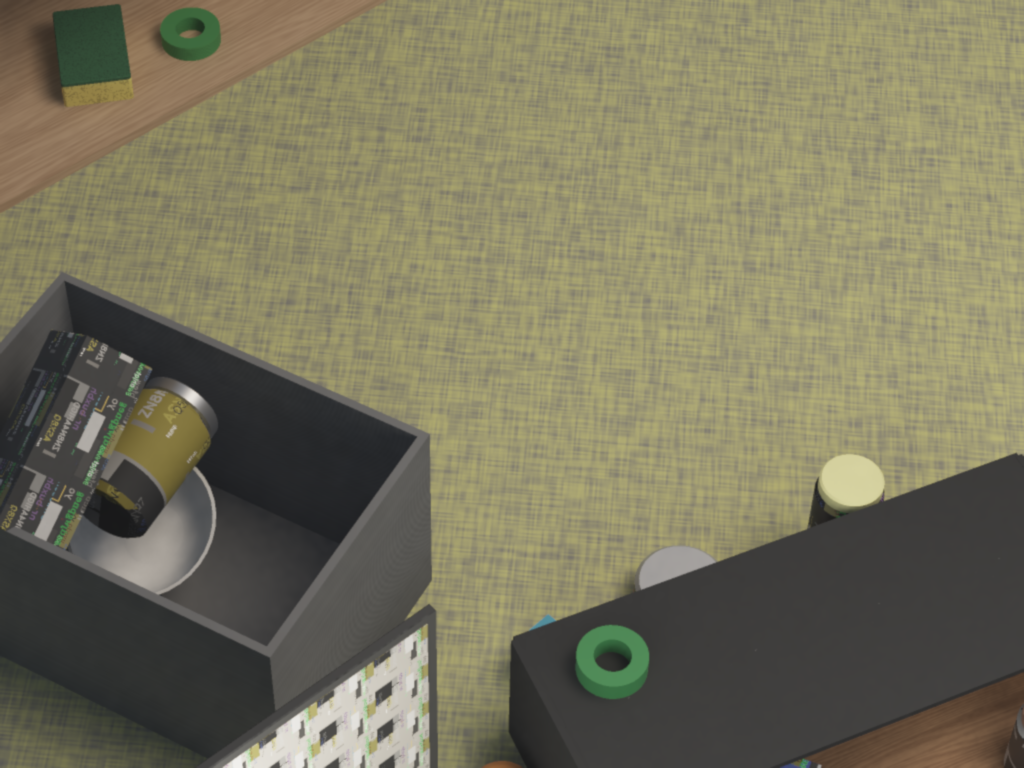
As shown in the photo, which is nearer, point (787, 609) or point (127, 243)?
point (787, 609)

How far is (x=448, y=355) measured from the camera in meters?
2.578

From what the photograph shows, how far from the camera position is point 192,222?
2.685 m

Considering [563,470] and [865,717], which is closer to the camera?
[865,717]

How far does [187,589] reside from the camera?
2.394 metres

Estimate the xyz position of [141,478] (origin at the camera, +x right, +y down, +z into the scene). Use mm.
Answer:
(-319, 81, 2248)

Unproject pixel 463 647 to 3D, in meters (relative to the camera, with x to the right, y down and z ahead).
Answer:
(-0.044, 0.239, 2.363)

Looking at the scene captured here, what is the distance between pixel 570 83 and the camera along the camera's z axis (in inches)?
111.07

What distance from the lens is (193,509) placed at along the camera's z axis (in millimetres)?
2366

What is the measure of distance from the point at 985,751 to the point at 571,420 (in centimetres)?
51.7

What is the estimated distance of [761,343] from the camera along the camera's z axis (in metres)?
2.594

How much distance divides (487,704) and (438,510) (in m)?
0.219

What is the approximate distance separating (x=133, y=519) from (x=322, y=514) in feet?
0.719

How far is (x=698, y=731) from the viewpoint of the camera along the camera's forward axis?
2.142 metres

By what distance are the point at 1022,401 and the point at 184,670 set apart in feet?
2.904

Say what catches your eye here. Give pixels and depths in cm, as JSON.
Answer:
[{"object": "box", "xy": [64, 433], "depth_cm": 218.4}, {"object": "jar", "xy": [151, 457], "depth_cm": 225.8}]

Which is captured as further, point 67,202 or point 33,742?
point 67,202

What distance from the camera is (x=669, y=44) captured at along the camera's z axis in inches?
112.67
